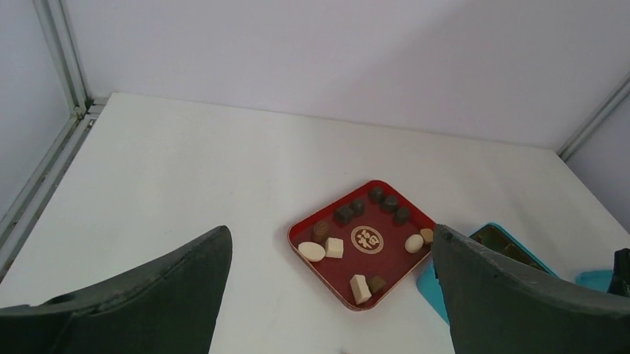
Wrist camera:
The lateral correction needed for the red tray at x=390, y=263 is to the right.
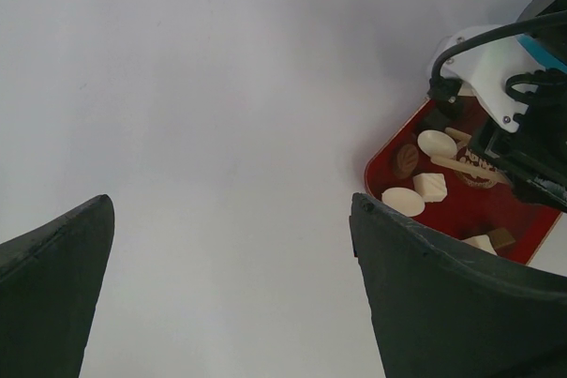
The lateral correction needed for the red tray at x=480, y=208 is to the right.
